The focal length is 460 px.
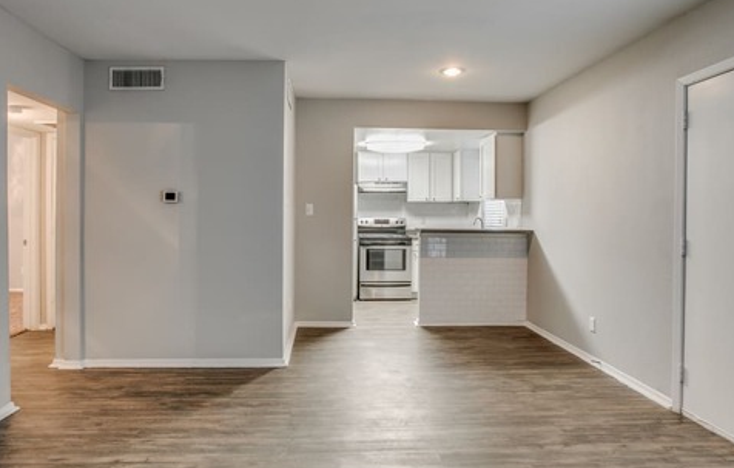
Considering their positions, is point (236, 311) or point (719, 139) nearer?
point (719, 139)

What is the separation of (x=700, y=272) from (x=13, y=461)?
3.86 metres

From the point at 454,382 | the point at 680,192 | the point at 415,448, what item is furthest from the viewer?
the point at 454,382

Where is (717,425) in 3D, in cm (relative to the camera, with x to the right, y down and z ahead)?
(195, 106, 274)

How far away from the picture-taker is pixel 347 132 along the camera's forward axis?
487 centimetres

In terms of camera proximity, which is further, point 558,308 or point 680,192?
point 558,308

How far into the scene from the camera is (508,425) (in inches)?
109

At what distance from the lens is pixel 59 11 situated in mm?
2633

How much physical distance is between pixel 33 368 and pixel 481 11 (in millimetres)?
4178

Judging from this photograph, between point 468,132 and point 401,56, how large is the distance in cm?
191

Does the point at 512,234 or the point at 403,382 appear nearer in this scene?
the point at 403,382

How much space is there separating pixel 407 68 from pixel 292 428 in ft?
9.35

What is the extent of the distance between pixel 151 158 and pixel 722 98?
3.79m

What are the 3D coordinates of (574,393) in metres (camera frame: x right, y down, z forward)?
(1.42, 1.09, 3.32)

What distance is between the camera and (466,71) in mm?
3926

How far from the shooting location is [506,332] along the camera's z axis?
495 centimetres

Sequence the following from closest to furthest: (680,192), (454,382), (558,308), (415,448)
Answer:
(415,448)
(680,192)
(454,382)
(558,308)

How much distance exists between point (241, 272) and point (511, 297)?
3.11 m

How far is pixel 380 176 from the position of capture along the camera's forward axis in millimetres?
7066

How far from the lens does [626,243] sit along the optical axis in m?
3.45

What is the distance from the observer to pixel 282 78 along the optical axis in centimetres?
360

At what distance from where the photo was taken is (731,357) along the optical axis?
263cm

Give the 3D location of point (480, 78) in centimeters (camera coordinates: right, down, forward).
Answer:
(100, -140, 413)
